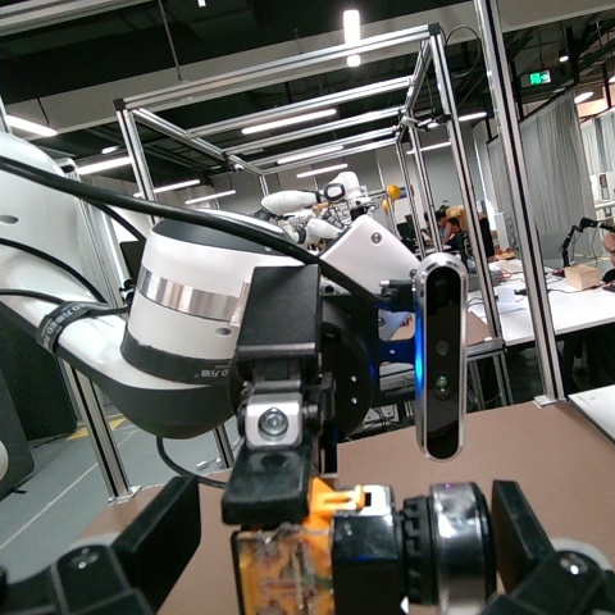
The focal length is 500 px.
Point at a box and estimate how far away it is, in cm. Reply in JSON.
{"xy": [582, 276], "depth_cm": 252.4}
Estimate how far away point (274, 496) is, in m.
0.154
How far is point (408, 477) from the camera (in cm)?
106.0
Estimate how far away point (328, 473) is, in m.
0.254
